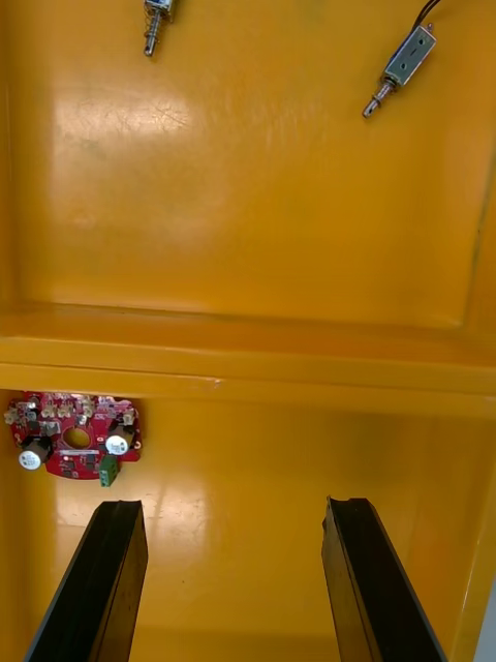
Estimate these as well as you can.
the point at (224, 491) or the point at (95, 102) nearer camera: The point at (95, 102).
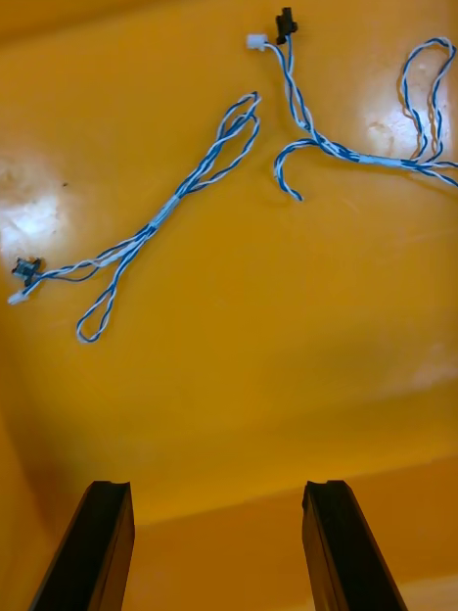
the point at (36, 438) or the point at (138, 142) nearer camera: The point at (138, 142).
